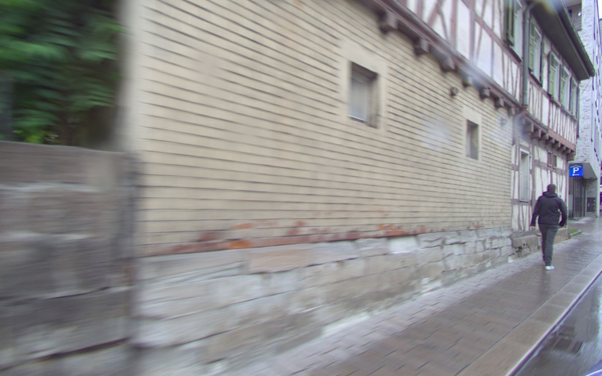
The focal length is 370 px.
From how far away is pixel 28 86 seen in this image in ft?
8.91

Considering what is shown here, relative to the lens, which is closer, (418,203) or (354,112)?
(354,112)

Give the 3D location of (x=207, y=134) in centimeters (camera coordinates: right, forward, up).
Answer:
(-72, 283, 40)

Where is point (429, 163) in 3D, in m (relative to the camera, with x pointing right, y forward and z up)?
(1.91, 5.60, 0.35)

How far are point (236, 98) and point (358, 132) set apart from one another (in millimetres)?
1678

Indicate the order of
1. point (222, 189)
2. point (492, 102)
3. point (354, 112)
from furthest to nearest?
point (492, 102), point (354, 112), point (222, 189)

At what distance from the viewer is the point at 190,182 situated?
2.74 meters

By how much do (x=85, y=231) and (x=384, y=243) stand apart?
11.0ft

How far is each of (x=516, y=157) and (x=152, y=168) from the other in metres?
9.39

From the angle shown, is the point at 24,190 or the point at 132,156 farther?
the point at 132,156

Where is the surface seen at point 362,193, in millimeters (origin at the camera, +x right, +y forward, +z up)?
(722, 4349, -60)

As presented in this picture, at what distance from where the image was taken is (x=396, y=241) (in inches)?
194

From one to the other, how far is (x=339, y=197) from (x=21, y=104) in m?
3.02

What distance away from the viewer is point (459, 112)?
254 inches

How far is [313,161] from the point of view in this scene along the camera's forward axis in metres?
3.72

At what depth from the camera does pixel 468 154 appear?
23.7 ft

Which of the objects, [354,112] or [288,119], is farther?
[354,112]

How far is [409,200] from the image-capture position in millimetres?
5129

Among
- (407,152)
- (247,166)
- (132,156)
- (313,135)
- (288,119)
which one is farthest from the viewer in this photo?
(407,152)

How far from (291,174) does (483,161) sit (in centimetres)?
529

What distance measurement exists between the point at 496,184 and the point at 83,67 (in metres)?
7.72

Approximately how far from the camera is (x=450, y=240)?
6.10 meters

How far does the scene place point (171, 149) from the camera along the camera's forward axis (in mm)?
2629
